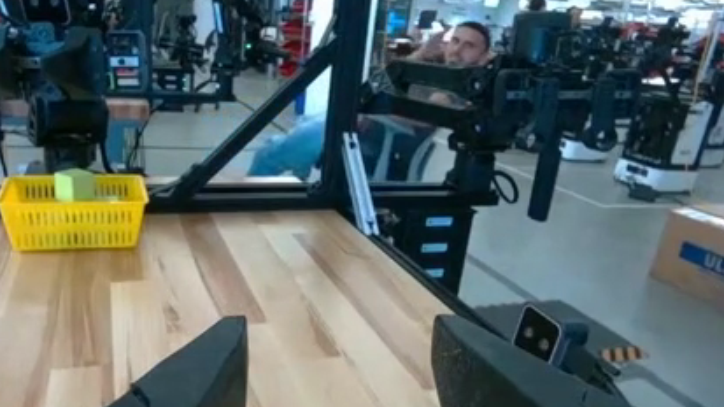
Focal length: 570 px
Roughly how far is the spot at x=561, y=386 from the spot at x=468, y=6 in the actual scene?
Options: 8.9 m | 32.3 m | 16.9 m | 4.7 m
4.7 m
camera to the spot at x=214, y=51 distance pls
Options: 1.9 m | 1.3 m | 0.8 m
1.9 m
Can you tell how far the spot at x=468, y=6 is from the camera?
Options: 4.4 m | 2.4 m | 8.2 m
4.4 m
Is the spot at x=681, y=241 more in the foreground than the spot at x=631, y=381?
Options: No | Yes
No
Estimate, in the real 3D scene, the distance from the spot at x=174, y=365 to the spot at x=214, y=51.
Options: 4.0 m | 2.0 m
2.0 m
